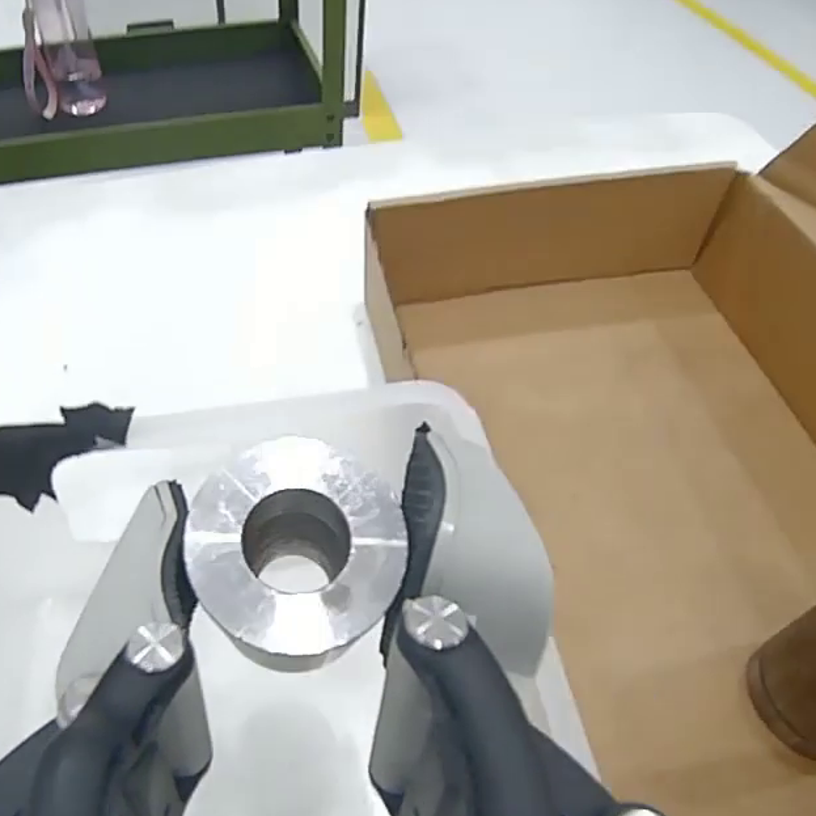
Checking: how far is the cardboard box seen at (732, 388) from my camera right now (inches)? ~12.7 in
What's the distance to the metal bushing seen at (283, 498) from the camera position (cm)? ~11.2 cm
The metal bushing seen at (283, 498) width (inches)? ~1.5 in
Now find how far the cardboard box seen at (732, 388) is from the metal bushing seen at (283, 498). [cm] ~31.5 cm
